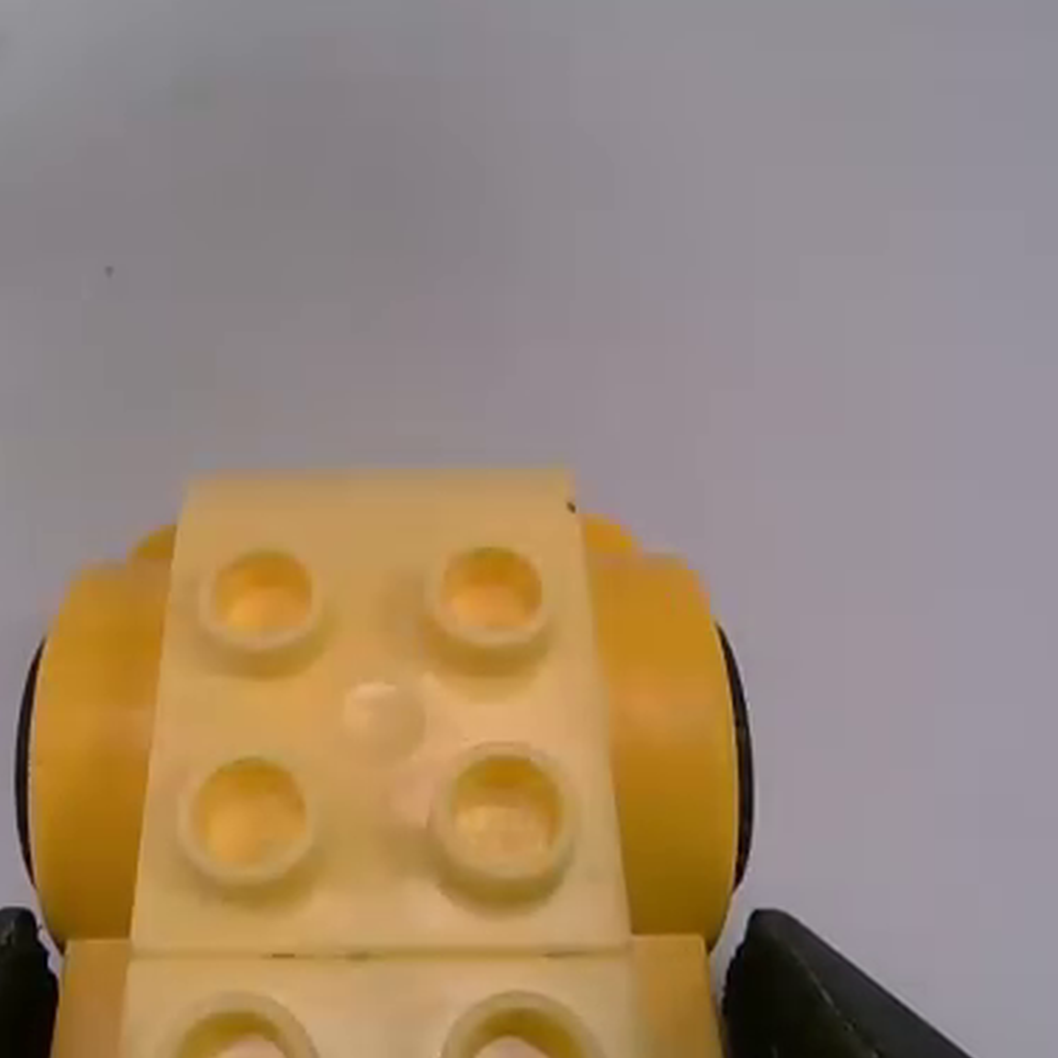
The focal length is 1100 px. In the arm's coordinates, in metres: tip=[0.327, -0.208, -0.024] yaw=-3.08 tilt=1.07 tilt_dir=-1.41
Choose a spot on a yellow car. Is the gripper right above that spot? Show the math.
Yellow car: pixel (391, 865)
Going straight down, the gripper lands at: (380, 978)
Error right in the picture: about 0.006 m
Error up in the picture: about -0.001 m
Picture right, in the arm's axes = (cos(yaw), sin(yaw)) = (cos(-3.08), sin(-3.08)) = (-0.998, -0.062)
Picture up, in the arm's axes = (-sin(yaw), cos(yaw)) = (0.062, -0.998)
Move = error right * picture right + error up * picture up = 0.006 * (-0.998, -0.062) + (-0.001) * (0.062, -0.998) = (-0.006, 0.001) m
New position = tip + move = (0.327, -0.208) + (-0.006, 0.001) = (0.321, -0.207) m
Distance to move = sqrt((-0.006)^2 + 0.001^2) = 0.006 m
Lined up (within 0.02 m)? 0.006 < 0.02, so yes
